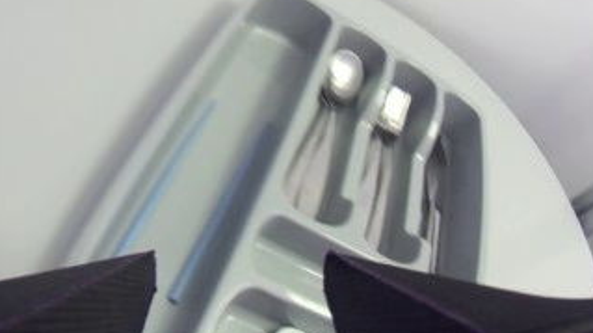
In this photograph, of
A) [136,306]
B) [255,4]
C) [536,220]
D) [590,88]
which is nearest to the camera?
[136,306]

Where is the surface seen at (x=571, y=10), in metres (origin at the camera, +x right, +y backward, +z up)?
(0.462, -0.555, 0.247)

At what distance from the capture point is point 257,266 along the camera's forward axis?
0.923 ft

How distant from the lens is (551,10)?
0.57 m

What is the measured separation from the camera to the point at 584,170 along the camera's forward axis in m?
0.81

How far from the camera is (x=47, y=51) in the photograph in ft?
0.99

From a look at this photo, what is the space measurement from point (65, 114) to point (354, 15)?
40.0 centimetres

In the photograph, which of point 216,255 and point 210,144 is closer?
point 216,255

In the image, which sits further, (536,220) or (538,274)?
(536,220)

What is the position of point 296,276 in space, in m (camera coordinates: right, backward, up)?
(0.001, -0.292, -0.077)

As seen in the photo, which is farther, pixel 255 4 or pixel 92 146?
pixel 255 4

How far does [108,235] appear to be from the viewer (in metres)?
0.23

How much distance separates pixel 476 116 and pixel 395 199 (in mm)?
154

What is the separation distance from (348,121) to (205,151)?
5.84 inches

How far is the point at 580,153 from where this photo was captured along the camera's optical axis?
0.78m

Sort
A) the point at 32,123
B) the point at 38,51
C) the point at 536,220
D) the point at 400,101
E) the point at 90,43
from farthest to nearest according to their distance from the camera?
the point at 536,220 > the point at 400,101 > the point at 90,43 > the point at 38,51 > the point at 32,123

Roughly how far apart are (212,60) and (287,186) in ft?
0.37

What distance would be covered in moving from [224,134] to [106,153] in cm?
9.7

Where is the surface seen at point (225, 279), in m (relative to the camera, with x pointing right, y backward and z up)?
(-0.040, -0.235, -0.065)

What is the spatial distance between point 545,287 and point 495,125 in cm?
24.2

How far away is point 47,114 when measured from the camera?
27.5cm

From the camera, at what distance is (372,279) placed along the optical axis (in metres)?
0.09

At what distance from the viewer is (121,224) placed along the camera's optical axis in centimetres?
25.1
